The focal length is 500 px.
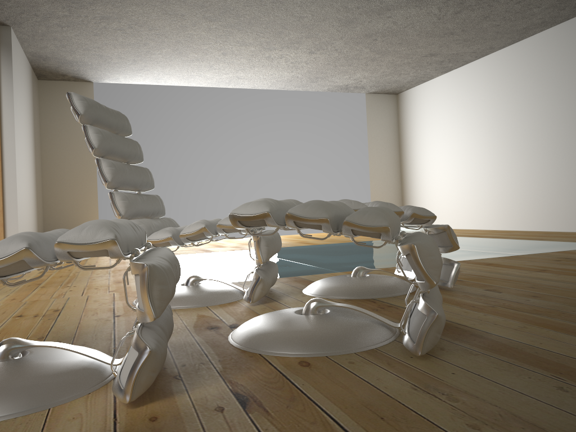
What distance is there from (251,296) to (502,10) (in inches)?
188

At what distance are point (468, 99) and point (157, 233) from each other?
6349 mm

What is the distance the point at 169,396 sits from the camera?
3.60ft

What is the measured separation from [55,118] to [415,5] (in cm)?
519

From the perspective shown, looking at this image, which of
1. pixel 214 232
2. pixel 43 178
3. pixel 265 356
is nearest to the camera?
pixel 265 356

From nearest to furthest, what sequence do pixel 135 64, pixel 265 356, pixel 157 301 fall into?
1. pixel 157 301
2. pixel 265 356
3. pixel 135 64

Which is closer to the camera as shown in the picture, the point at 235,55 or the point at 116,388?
the point at 116,388

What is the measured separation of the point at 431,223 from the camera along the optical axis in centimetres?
227

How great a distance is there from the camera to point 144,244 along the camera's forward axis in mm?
1440

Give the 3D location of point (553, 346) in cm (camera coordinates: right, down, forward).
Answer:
(71, 39, 133)

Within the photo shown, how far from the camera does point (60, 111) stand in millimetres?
7232

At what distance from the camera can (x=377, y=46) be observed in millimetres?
6393

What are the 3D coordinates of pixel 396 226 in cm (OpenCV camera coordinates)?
(34, 8, 158)

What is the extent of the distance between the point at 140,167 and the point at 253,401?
1.76m

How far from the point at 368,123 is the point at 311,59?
2.50 meters

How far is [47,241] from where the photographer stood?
3.76ft

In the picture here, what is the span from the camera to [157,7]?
4.87 meters

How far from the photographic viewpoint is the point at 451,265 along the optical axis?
227 cm

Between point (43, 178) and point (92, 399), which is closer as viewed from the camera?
point (92, 399)

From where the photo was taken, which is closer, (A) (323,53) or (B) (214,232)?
(B) (214,232)

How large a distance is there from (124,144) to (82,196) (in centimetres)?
533

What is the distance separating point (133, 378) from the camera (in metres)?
1.03

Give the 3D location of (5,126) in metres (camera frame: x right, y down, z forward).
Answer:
(-2.90, -0.76, 5.12)
